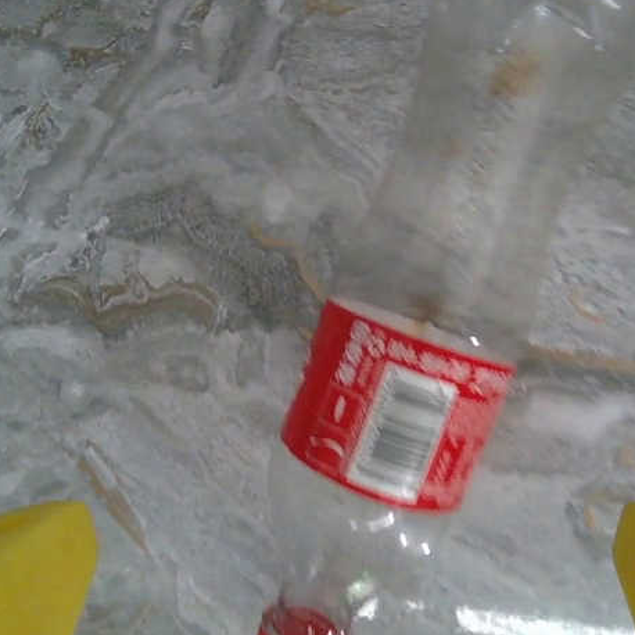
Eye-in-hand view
What movement along the gripper's own three axes takes its tips to the small red cap located at (307, 631)?
1: left 1 inch, then down 4 inches, then forward 2 inches
2: left 1 inch, then up 4 inches, then forward 2 inches

1

How far does the hand need to go straight ahead to be even with the red label located at (393, 413)?
1: 2 inches
2: 1 inch

1

For the next grasp on the red label located at (393, 413), shift left or shift right?
1: left
2: right

2

aim check on the bottle located at (347, 508), tolerance 0.9 inches
1: Yes
2: No

2

Distance from the jaw tips to the bottle located at (347, 508) along the approach axis?
1: 2 inches
2: 4 inches
3: 8 inches

1

